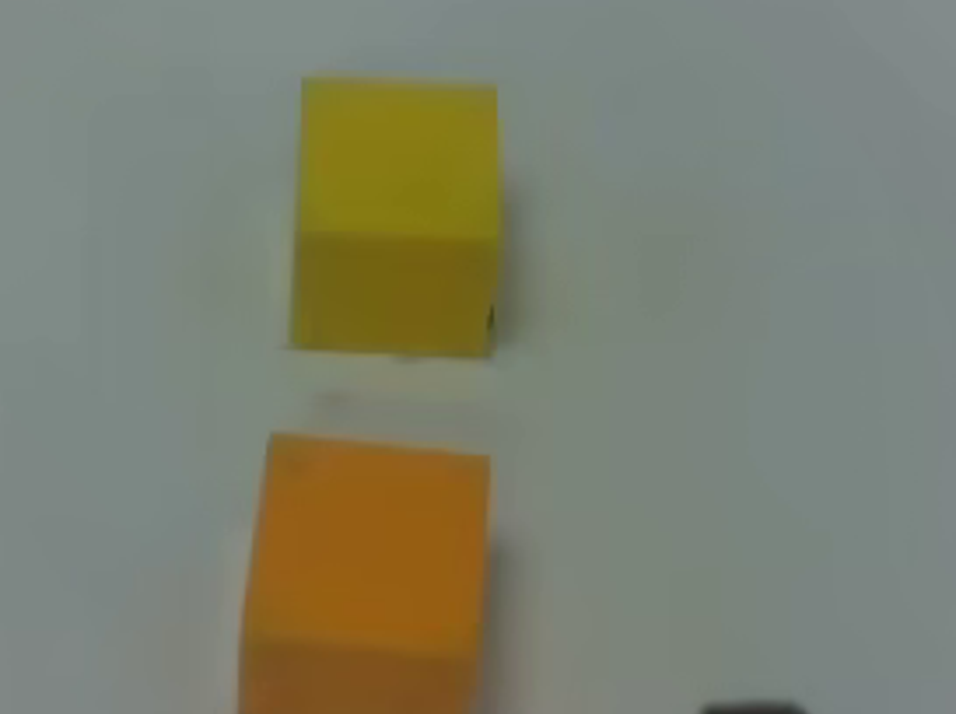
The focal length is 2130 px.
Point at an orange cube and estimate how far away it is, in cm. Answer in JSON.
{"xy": [365, 593], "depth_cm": 36.3}
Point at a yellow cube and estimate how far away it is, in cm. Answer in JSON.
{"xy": [397, 218], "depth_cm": 41.4}
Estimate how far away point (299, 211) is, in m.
0.414
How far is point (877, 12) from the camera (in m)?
0.517
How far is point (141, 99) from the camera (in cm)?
48.4
